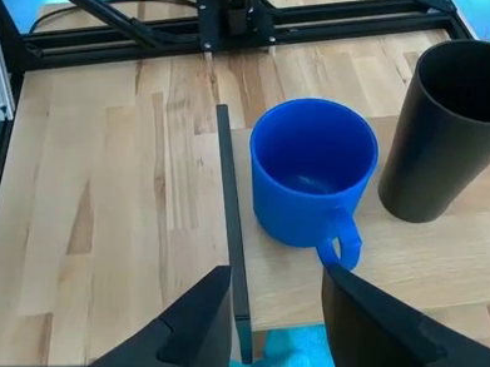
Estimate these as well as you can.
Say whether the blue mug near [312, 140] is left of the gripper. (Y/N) N
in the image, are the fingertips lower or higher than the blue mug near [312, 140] lower
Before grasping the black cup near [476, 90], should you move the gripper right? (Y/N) Y
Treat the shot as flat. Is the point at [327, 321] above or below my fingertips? below
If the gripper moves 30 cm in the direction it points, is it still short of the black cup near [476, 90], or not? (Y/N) N
